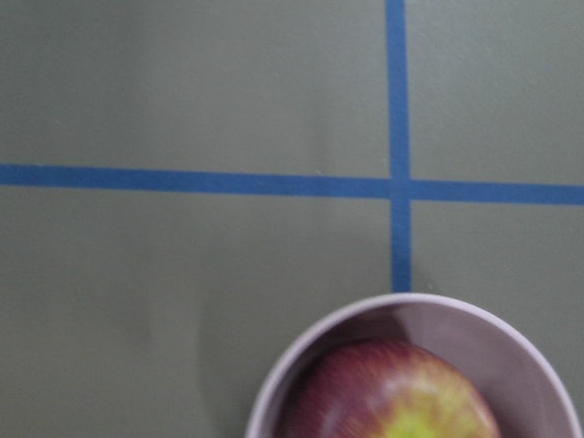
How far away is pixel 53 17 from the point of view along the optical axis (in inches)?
8.95

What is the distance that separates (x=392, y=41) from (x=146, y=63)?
0.122 meters

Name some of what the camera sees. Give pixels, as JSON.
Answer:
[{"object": "bowl", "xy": [524, 355]}]

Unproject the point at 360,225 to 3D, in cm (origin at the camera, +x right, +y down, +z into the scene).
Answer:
(3.3, 0.3, 22.5)

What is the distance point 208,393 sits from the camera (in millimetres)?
216

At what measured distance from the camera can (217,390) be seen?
0.216 meters

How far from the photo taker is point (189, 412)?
0.707ft

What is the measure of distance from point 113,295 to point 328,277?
100 mm

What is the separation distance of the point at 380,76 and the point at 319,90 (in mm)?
32

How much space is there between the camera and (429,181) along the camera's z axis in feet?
0.745

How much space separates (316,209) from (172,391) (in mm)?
107

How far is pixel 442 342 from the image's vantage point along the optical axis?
0.203 metres

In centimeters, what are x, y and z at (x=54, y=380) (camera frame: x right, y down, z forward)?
(-10.8, 7.3, 21.5)

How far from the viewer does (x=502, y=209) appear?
0.745ft

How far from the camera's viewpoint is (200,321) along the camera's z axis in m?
0.219
